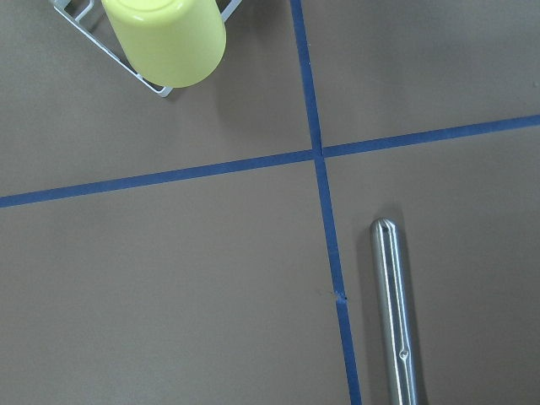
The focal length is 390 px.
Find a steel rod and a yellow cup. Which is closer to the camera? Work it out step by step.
Steel rod: at (395, 321), depth ≈ 35.9 cm
Yellow cup: at (168, 38), depth ≈ 24.6 cm
Comparison: 24.6 < 35.9
Closer: yellow cup
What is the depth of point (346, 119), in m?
0.36
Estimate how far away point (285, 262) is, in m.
0.37
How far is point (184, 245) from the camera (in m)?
0.37
